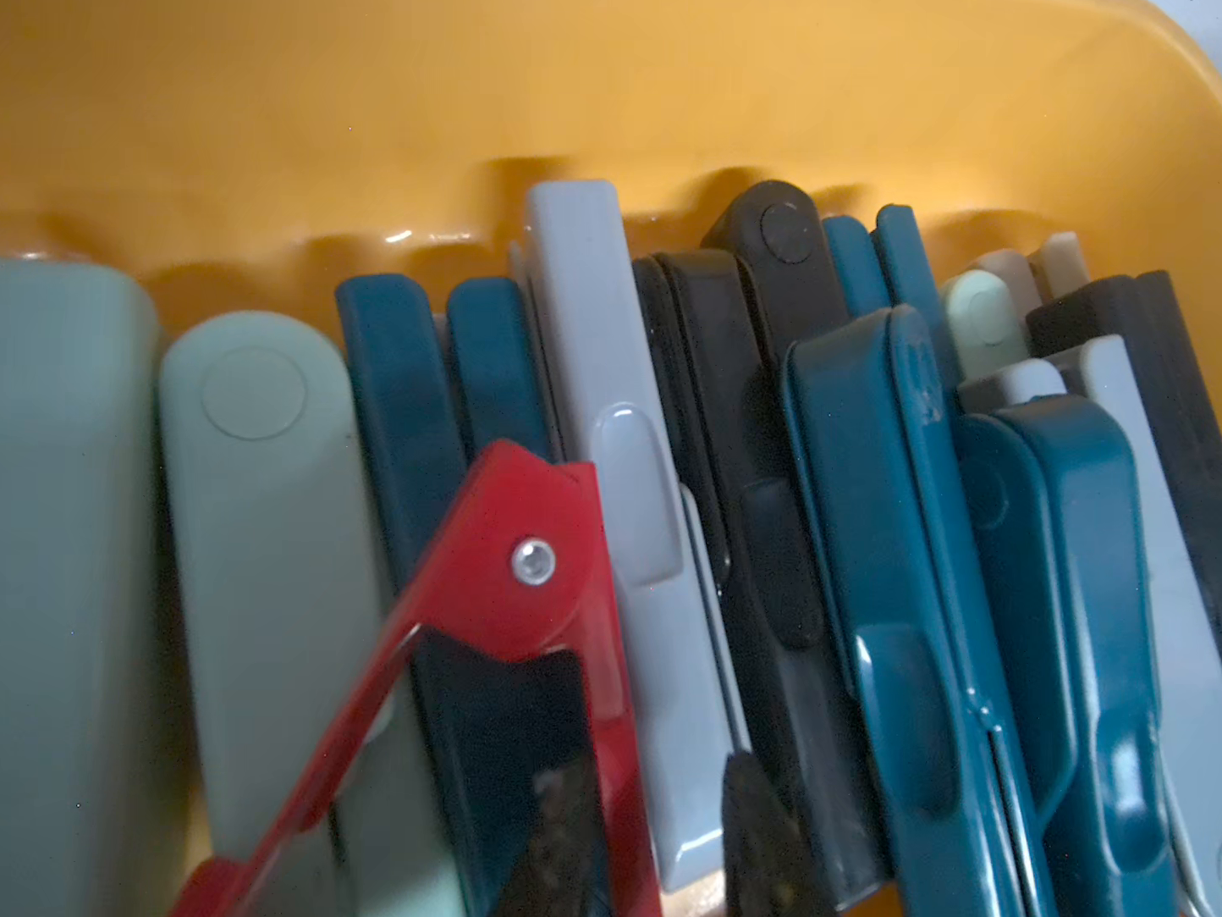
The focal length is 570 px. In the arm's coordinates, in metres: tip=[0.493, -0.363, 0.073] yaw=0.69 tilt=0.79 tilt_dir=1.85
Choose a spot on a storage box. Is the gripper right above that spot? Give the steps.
Storage box: at (251, 129)
Where the gripper would land: (654, 774)
Offset right in the image: about -0.074 m
Offset up in the image: about 0.103 m
Image right, in the arm's axes = (cos(yaw), sin(yaw)) = (cos(0.69), sin(0.69)) = (0.771, 0.637)
Image up, in the arm's axes = (-sin(yaw), cos(yaw)) = (-0.637, 0.771)
Move = offset right * image right + offset up * image up = -0.074 * (0.771, 0.637) + 0.103 * (-0.637, 0.771) = (-0.123, 0.032) m
Target = tip + move = (0.493, -0.363) + (-0.123, 0.032) = (0.370, -0.331) m
Distance to move = sqrt((-0.123)^2 + 0.032^2) = 0.127 m
Lined up (within 0.02 m)? 0.127 >= 0.02, so no
